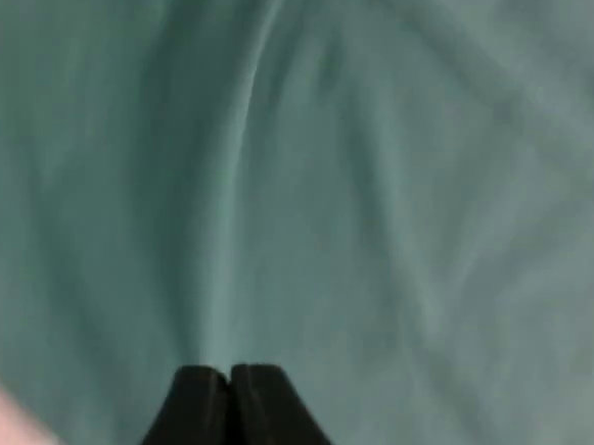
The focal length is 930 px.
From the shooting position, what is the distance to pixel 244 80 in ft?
1.113

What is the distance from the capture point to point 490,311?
14.06 inches

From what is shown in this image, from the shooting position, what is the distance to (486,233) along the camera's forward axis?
1.190 ft

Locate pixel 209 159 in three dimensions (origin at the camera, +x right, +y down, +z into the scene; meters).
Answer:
(-0.031, -0.022, 0.328)

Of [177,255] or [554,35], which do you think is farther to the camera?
[554,35]

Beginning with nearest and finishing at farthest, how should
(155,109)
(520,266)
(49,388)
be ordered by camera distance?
(49,388), (155,109), (520,266)

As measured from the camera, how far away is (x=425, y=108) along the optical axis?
365 mm

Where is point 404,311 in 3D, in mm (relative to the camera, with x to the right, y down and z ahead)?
(39, 32, 344)

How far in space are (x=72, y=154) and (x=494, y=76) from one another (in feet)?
0.569

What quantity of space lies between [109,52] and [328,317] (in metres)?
0.122

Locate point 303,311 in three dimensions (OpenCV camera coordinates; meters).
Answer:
(0.002, 0.032, 0.330)

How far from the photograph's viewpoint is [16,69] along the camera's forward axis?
30.8 centimetres

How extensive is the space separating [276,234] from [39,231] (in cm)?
8.4

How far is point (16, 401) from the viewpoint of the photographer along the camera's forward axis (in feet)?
0.949

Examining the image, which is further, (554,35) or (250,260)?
(554,35)

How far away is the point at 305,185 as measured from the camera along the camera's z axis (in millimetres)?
339

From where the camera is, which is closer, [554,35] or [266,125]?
[266,125]

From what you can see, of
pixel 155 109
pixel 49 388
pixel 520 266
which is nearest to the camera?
pixel 49 388

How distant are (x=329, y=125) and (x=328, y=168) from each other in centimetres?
1.7

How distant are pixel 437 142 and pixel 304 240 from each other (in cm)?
6.9

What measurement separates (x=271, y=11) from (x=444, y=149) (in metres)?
0.085

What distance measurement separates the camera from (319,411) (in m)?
0.327

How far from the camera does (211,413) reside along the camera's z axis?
99mm
